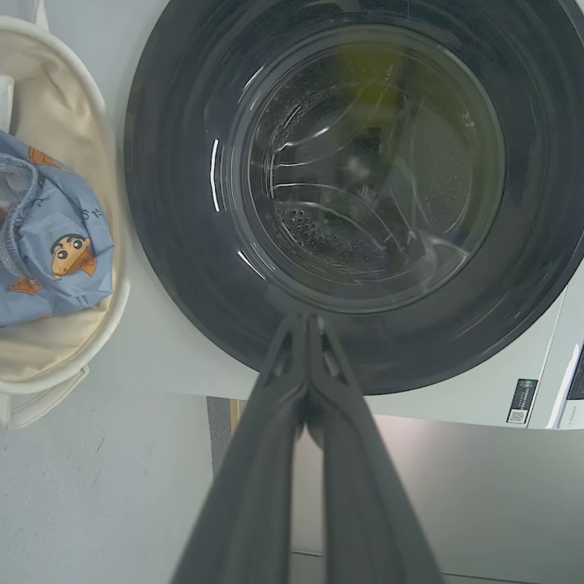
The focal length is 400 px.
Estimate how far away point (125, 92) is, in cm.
42.8
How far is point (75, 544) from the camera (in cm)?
73.1
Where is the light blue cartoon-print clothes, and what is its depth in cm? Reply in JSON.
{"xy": [10, 227], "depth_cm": 32.0}
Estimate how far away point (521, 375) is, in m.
0.48
